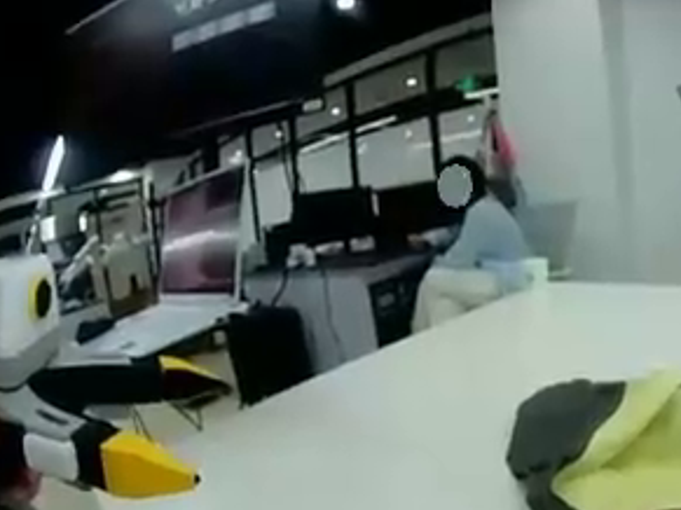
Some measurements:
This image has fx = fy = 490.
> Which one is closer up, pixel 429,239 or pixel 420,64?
pixel 429,239
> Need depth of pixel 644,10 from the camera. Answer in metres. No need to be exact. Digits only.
2.3
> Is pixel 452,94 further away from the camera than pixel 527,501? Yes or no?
Yes.
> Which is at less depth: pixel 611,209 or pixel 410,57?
pixel 611,209
